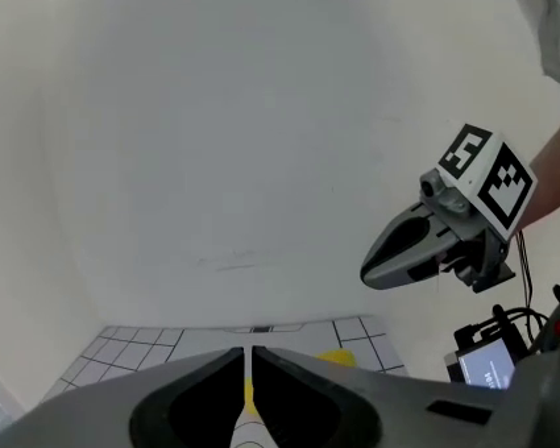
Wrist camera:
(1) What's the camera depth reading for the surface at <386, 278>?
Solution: It's about 7.0 in away.
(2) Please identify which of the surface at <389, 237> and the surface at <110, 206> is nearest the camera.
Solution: The closer one is the surface at <389, 237>.
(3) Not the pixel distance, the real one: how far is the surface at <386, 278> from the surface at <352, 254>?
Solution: Best guess: 5.6 in.
